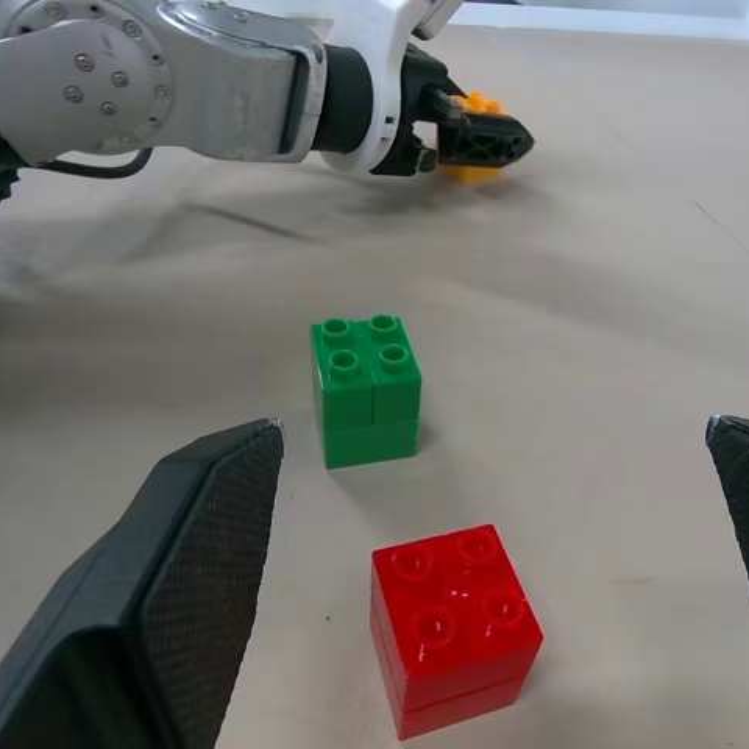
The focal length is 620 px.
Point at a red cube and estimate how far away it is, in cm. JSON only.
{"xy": [456, 624], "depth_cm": 13.9}
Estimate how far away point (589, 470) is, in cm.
21.8
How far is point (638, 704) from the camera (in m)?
0.16
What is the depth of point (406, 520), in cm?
19.8
